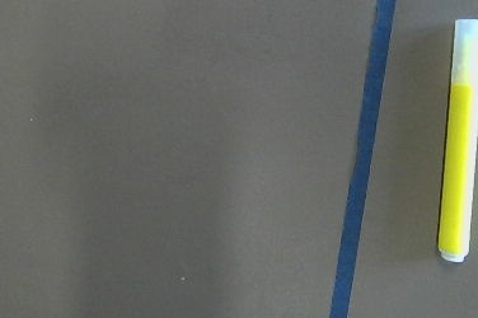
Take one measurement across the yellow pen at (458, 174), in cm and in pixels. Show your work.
Physical span ≈ 13.3 cm
Edges: (452, 261), (470, 19)
Span in pixels = √((470 − 452)² + (261 − 19)²) = 243 px
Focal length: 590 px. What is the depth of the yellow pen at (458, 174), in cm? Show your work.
Distance = focal length × physical span / span in pixels = 590 × 13.3 / 243 = 32.3 cm
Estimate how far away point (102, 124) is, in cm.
35.0
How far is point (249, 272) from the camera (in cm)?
34.6
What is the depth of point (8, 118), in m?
0.355
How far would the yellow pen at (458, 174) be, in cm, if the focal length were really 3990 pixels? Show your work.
Distance = focal length × physical span / span in pixels = 3990 × 13.3 / 243 = 218.4 cm
